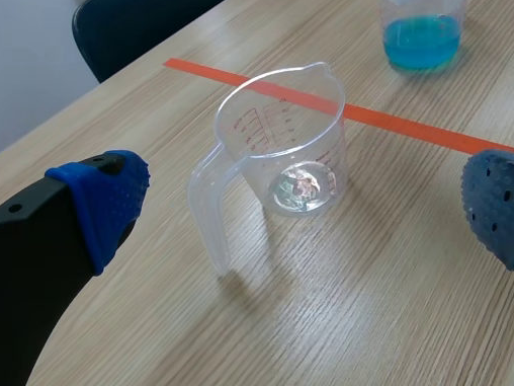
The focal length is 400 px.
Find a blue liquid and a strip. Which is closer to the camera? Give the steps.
Blue liquid: pixel (418, 42), depth ~ 38.4 cm
Strip: pixel (451, 140), depth ~ 32.9 cm
Comparison: 32.9 < 38.4
Answer: strip
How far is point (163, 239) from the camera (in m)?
0.333
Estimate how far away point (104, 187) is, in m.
0.091
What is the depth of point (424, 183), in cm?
30.6
